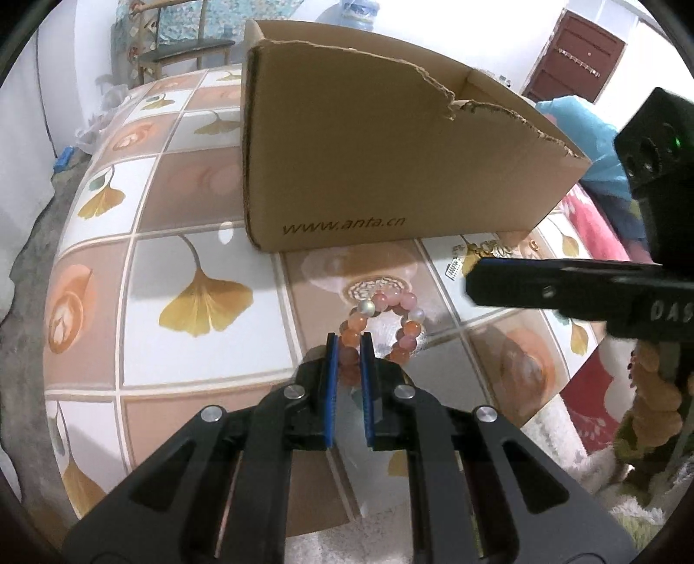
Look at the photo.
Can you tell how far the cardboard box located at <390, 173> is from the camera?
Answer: 117 millimetres
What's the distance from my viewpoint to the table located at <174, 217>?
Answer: 142 millimetres
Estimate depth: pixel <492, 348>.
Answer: 149 millimetres
